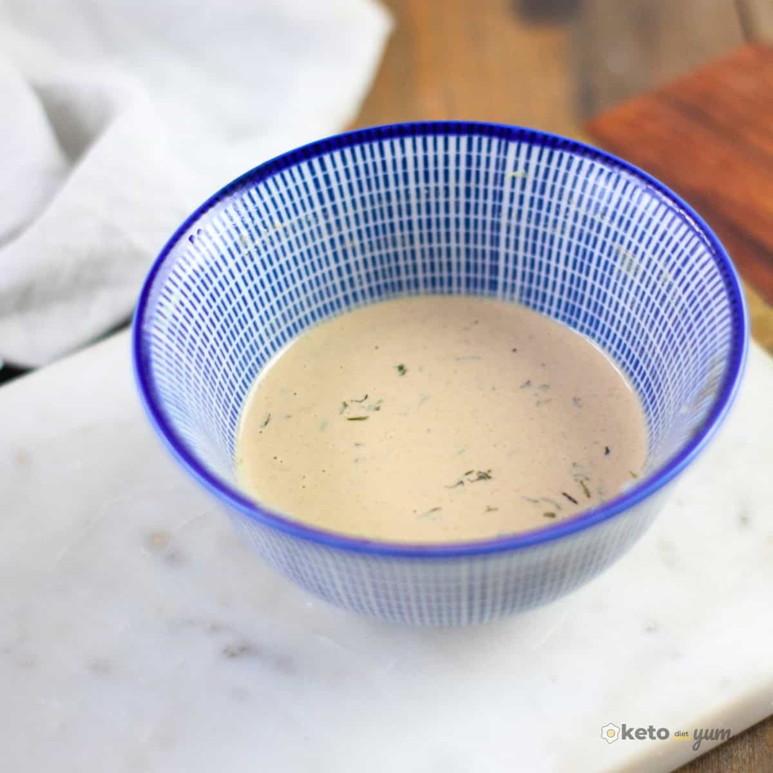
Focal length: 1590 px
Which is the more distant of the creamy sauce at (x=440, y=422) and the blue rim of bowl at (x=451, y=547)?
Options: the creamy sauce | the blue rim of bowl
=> the creamy sauce
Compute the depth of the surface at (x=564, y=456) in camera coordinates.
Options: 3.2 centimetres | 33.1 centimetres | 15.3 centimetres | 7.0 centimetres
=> 33.1 centimetres
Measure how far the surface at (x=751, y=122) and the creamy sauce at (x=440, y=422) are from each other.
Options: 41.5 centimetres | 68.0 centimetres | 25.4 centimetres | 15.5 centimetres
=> 15.5 centimetres
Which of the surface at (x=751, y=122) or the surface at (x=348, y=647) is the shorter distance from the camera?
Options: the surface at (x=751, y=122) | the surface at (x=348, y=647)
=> the surface at (x=348, y=647)
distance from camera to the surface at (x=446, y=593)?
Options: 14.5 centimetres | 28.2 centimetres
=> 28.2 centimetres
